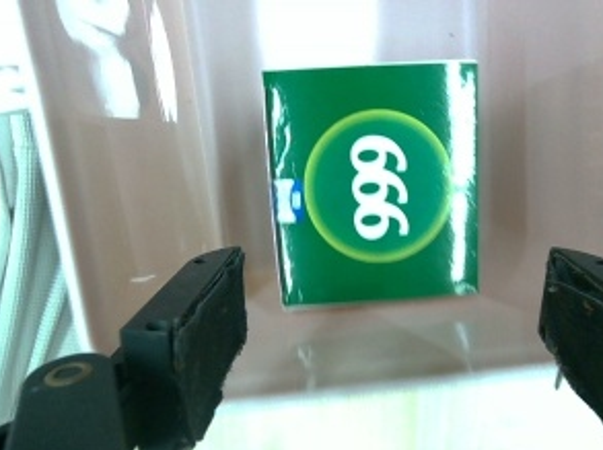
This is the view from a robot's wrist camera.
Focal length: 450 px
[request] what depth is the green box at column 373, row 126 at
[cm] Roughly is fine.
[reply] 15 centimetres.
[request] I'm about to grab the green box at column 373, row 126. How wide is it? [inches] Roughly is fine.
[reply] 3 inches.
